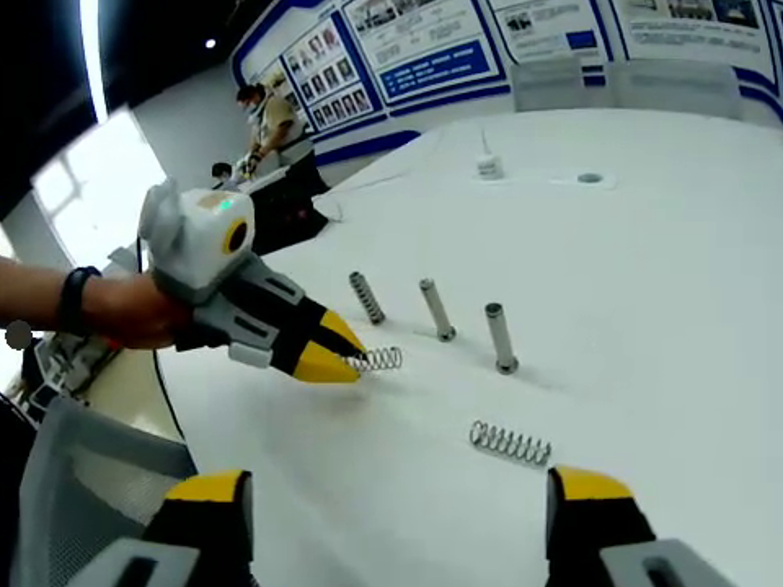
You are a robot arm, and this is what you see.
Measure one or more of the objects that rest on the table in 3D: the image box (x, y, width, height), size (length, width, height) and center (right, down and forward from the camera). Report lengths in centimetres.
- metal pin: [484, 303, 35, 72]; [1.3, 0.9, 5.6]; [7.5, 3.2, 22.3] cm

